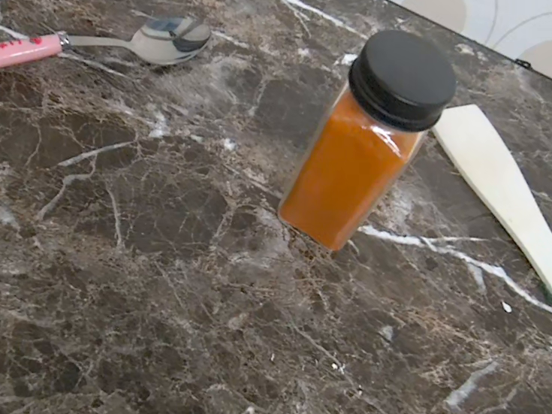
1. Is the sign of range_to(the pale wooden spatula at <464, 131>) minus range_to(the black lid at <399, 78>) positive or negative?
Positive.
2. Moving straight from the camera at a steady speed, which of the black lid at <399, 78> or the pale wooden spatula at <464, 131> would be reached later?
The pale wooden spatula.
